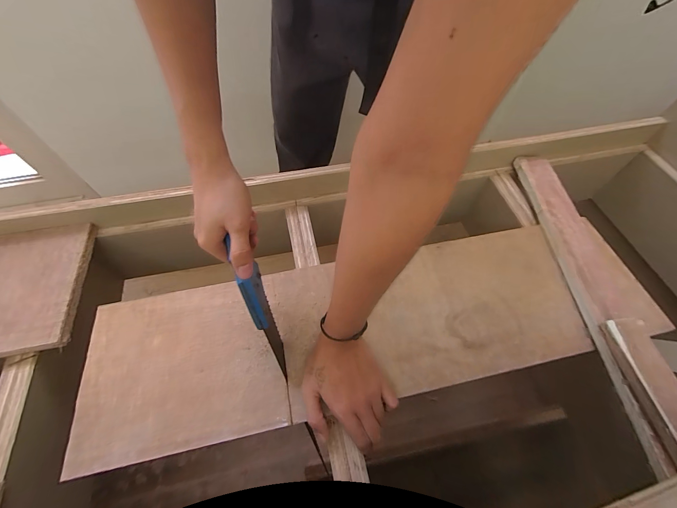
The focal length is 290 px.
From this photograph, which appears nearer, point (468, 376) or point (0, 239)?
point (468, 376)

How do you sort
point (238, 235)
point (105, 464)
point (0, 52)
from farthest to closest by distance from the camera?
1. point (0, 52)
2. point (105, 464)
3. point (238, 235)

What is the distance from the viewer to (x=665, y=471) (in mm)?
302

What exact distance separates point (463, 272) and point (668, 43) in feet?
2.08

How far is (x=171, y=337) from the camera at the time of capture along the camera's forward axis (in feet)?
1.29

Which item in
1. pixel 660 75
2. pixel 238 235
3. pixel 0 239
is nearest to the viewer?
pixel 238 235

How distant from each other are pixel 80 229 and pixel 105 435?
0.32 meters

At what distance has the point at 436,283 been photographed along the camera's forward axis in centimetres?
43.4

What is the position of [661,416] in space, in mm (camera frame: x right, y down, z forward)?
(347, 174, 311)

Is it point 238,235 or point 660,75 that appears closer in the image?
point 238,235

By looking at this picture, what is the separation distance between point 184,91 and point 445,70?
23.5 centimetres

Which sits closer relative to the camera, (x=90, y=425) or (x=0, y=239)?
(x=90, y=425)

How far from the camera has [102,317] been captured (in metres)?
0.40

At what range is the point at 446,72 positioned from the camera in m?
0.14

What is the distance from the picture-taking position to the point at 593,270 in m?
0.43

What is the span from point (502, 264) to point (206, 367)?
0.46 m

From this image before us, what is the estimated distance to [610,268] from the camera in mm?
448

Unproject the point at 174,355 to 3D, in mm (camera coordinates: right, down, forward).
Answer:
(-218, 134, 383)

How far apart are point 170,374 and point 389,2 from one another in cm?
56.1

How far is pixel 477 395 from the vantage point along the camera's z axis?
71.8 centimetres

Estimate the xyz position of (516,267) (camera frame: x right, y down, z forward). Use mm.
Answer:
(277, 21, 452)

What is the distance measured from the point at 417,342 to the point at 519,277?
196mm

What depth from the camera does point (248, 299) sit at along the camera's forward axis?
0.31m
